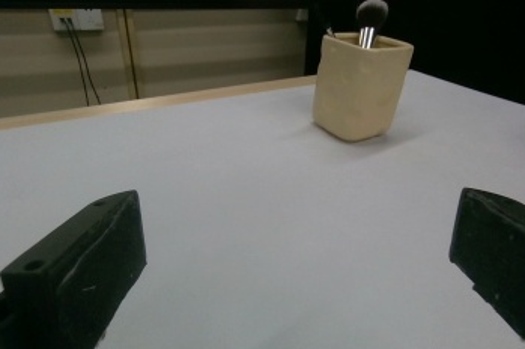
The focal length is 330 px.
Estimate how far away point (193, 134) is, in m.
0.385
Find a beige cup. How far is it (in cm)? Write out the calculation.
Position in the image: (361, 72)
Opposite edges: (352, 140), (367, 50)
Size in pixels = sqrt((367 - 352)^2 + (140 - 50)^2) = 91 px
Actual size ≈ 9.9 cm
Depth = focal length * actual size / size in pixels = 330 * 9.9 / 91 = 35.9 cm
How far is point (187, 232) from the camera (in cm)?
25.0
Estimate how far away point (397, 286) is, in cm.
21.9
